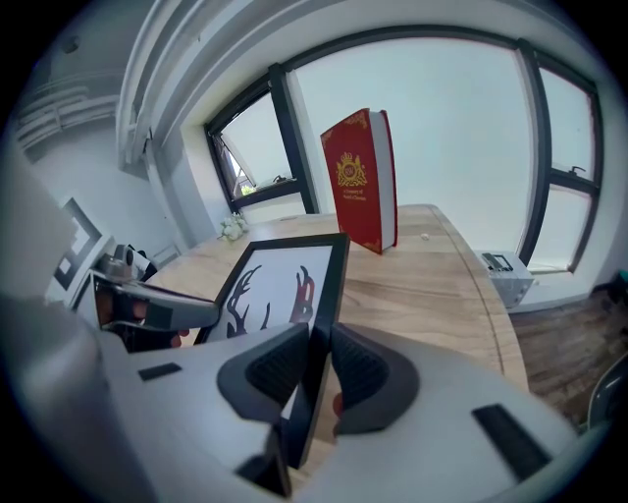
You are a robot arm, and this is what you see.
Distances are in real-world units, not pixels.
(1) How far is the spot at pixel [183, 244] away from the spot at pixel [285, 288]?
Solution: ~204.4 cm
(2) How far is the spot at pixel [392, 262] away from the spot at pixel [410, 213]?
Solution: ~29.8 cm
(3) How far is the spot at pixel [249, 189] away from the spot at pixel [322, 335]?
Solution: ~174.7 cm
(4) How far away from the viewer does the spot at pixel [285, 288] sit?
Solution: Close to 13.8 cm.
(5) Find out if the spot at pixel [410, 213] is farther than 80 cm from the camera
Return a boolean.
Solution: false
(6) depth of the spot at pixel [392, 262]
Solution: 26.2 cm from the camera.
